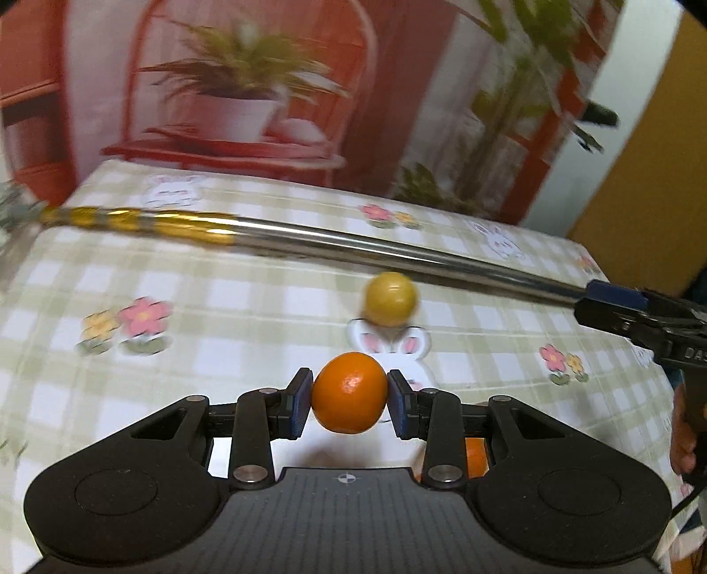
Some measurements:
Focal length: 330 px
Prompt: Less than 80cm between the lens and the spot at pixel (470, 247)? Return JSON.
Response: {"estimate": true}

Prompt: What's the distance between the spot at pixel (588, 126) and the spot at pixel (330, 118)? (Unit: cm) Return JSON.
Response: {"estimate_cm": 80}

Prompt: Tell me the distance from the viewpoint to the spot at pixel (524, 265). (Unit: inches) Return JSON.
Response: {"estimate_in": 17}

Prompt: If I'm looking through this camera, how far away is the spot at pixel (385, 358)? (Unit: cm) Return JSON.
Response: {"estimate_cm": 27}

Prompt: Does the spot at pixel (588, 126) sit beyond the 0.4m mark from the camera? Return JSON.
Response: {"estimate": true}

